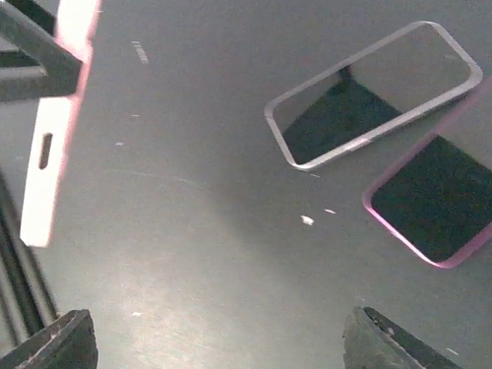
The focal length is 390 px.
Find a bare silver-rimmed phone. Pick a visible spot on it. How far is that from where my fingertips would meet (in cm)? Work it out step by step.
Where the fingertips would meet: pixel (220, 329), depth ~ 9.6 cm
Bare silver-rimmed phone: pixel (415, 70), depth ~ 29.1 cm
Forward = object depth - fingertip depth = 29.1 - 9.6 = 19.5 cm
Right of the fingertips ~ 15.5 cm
Down from the fingertips ~ -12.9 cm
Distance = sqrt(forward**2 + right**2 + down**2) = sqrt(19.5**2 + 15.5**2 + (-12.9)**2) = 28.1 cm
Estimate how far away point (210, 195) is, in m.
0.335
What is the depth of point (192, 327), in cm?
30.1
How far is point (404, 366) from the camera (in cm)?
6.6
